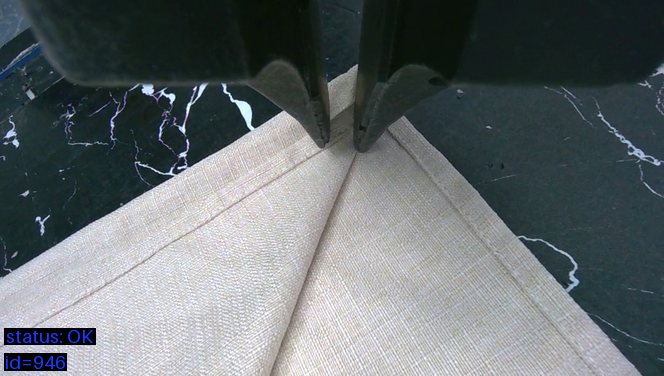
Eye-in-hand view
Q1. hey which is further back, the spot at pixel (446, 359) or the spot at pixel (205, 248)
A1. The spot at pixel (205, 248).

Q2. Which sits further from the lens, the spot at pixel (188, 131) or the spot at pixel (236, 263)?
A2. The spot at pixel (188, 131).

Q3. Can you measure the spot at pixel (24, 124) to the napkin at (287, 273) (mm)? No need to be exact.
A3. 256 mm.

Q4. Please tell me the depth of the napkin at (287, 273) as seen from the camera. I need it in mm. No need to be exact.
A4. 128 mm.

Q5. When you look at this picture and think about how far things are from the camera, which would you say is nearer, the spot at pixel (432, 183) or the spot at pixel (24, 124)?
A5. The spot at pixel (432, 183).

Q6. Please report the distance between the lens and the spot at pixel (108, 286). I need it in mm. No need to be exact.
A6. 149 mm.

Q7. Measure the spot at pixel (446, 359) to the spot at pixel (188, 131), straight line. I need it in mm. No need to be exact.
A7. 170 mm.

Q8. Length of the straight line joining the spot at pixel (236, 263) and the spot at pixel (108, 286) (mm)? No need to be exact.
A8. 64 mm.

